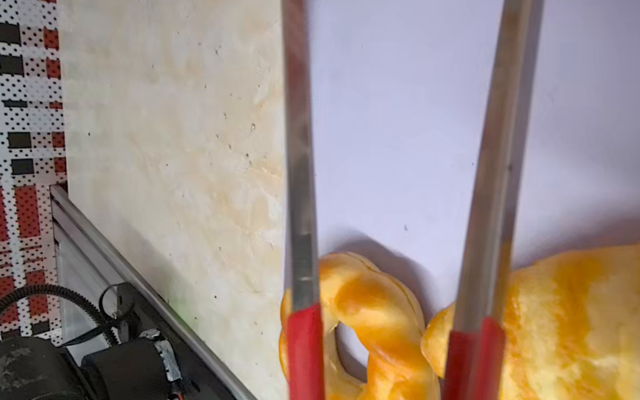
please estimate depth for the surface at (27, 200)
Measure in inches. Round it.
24 in or so.
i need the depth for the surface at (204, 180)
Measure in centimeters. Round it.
Maybe 35 cm.
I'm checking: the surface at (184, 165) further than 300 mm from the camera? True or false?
True.
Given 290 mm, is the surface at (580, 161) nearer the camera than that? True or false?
True.
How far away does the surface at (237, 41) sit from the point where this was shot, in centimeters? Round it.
30 cm, roughly.
